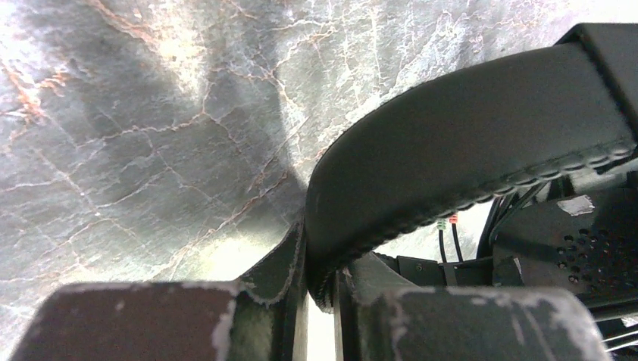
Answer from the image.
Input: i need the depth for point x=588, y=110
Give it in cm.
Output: 6.4
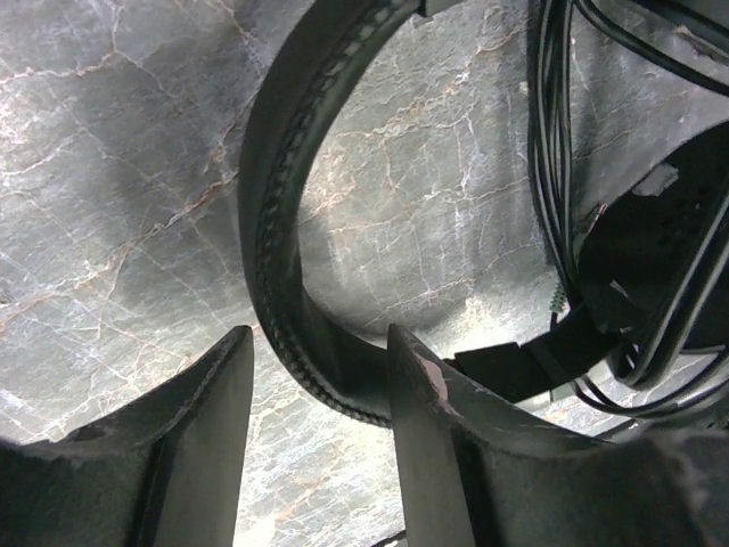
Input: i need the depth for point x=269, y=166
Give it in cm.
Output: 9.9
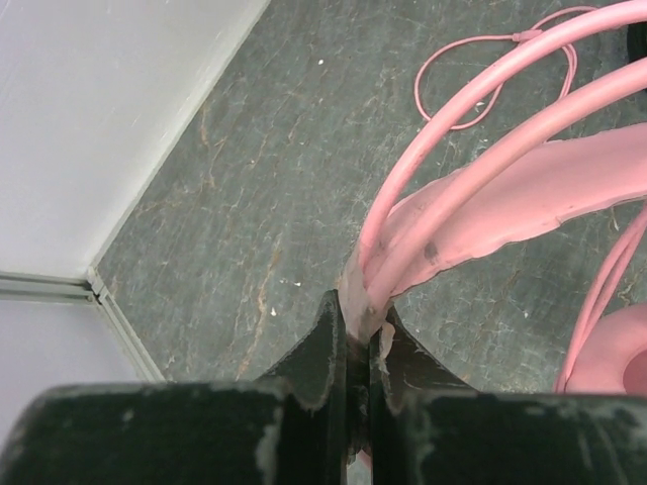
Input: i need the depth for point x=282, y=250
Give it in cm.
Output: 54.6
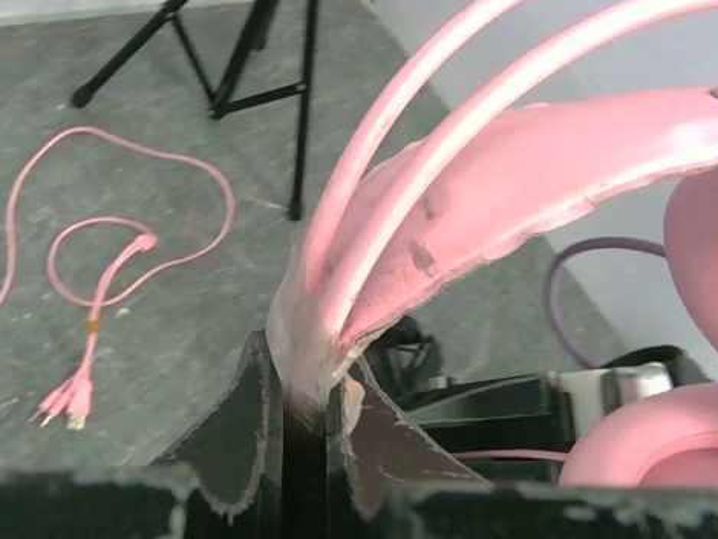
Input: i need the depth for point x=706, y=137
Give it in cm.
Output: 12.4
